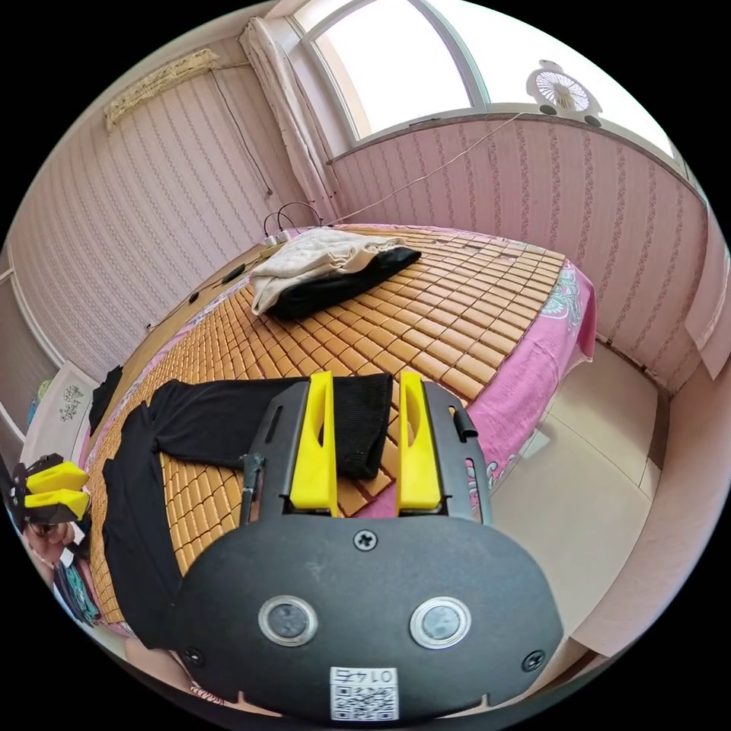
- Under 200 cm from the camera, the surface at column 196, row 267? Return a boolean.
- true
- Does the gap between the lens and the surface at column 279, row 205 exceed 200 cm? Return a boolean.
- false
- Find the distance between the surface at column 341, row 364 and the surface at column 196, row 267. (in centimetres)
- That's roughly 165.9 cm.
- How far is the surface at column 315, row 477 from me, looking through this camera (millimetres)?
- Roughly 65 mm from the viewpoint.
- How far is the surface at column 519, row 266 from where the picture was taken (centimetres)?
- Looks like 27.7 cm.
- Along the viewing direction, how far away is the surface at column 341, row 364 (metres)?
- Maybe 0.259 m.
